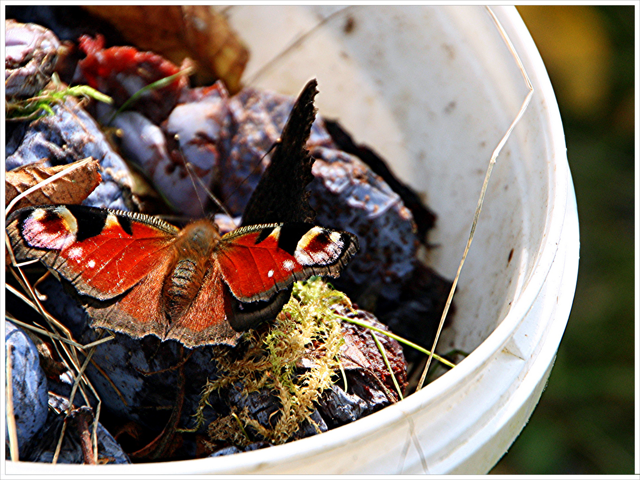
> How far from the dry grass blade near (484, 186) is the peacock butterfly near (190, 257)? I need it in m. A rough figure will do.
0.05
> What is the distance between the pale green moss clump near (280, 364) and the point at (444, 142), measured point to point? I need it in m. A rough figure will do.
0.07
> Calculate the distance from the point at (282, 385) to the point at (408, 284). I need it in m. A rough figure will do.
0.05
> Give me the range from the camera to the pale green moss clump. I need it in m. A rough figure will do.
0.12
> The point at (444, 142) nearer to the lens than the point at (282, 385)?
No
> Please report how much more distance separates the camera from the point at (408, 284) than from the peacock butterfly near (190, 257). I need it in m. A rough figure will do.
0.03
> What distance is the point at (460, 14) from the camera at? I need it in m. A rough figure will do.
0.15
